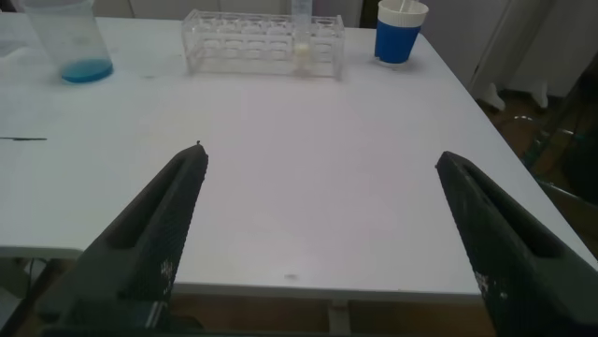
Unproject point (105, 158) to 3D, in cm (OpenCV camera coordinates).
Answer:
(-21.1, -1.4, 33.2)

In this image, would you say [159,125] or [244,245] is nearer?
[244,245]

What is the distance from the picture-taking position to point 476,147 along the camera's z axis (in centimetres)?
36.6

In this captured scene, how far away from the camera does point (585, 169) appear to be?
1.224 m

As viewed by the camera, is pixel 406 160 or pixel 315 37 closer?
pixel 406 160

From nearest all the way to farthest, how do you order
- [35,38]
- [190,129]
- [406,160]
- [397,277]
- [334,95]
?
[397,277], [406,160], [190,129], [334,95], [35,38]

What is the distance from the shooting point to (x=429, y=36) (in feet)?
4.855

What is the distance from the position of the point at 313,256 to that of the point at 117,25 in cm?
63.3

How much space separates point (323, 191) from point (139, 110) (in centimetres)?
27.1

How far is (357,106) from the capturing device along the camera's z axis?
1.390 ft

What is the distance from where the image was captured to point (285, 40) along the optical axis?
46.4 cm

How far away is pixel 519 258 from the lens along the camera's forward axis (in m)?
0.076

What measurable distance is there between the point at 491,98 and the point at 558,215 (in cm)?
166.8

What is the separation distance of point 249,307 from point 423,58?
1.662ft

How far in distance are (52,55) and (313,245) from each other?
44.9cm

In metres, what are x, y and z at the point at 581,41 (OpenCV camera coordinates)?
(1.486, -0.676, 1.567)

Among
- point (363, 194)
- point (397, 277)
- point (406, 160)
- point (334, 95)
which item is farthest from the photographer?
point (334, 95)

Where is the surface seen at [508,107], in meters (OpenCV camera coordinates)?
(1.214, -0.368, 1.719)

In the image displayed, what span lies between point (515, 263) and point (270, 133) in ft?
1.040

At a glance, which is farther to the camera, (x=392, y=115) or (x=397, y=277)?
(x=392, y=115)

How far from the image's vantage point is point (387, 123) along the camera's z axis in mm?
396

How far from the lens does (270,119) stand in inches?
15.53

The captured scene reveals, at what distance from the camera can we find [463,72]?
1.544 m
